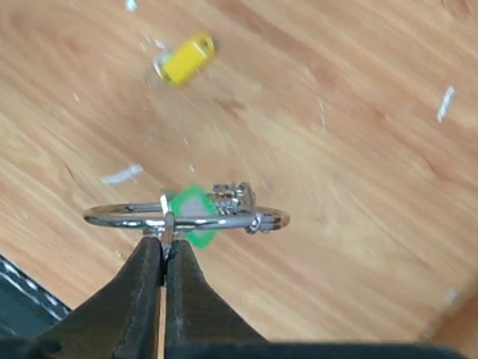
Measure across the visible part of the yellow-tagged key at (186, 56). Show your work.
Physical size ≈ 4.9 cm
Opposite edges: (161, 79), (208, 36)
Size in the image = sqrt((208 - 161)^2 + (79 - 36)^2) = 64 px
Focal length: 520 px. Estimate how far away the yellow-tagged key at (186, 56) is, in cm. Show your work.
Distance = focal length * physical size / size in the image = 520 * 4.9 / 64 = 39.8 cm
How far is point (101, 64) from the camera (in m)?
0.412
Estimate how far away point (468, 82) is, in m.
0.380
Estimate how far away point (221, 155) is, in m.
0.399
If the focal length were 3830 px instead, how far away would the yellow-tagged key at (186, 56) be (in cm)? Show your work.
Distance = focal length * physical size / size in the image = 3830 * 4.9 / 64 = 293.2 cm
